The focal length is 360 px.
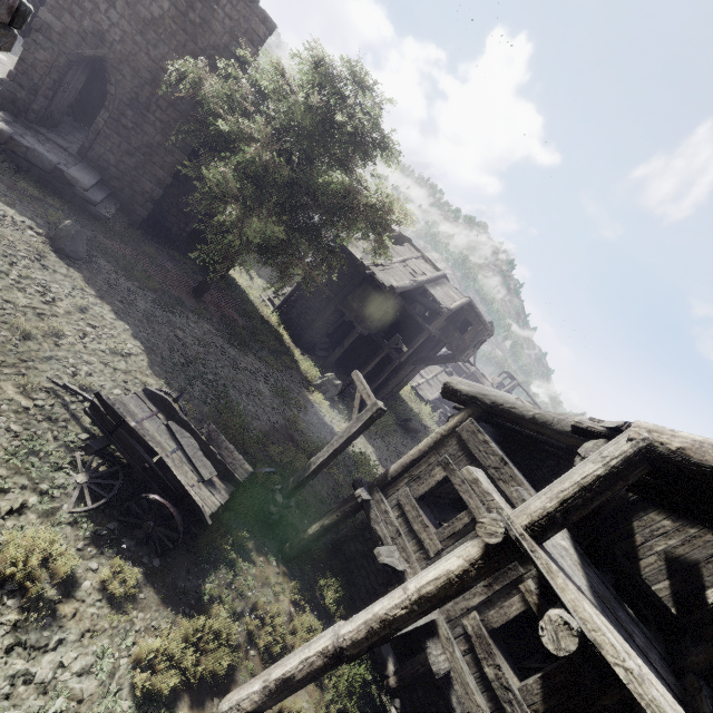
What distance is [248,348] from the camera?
1670cm

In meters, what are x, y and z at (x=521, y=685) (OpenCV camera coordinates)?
(2.49, 4.96, 5.37)

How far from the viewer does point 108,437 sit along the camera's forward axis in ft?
21.3

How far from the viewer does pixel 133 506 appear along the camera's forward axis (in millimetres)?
6316

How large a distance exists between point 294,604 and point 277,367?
35.7 feet

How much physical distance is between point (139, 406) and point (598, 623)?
8.16 meters

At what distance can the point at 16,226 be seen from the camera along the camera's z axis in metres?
10.5

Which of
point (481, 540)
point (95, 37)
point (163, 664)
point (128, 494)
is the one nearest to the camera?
point (481, 540)

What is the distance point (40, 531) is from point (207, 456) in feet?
9.93

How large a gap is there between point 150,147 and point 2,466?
15802mm

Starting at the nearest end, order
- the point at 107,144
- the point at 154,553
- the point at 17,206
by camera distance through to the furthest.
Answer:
the point at 154,553 < the point at 17,206 < the point at 107,144

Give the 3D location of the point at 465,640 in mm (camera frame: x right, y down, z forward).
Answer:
(1848, 4825, 6066)

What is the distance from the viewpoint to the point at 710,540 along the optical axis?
7855mm

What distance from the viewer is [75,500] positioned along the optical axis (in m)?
5.98

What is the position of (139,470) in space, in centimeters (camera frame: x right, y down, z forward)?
(-398, 210, 654)

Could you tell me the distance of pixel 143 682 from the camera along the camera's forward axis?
4891mm

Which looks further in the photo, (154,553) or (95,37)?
(95,37)

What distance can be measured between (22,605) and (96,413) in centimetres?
288

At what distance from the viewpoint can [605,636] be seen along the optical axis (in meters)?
3.20

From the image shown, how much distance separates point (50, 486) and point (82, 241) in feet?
29.5

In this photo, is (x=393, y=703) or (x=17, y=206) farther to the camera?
(x=17, y=206)

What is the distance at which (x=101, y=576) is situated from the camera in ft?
18.1

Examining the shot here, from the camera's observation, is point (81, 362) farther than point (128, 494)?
Yes
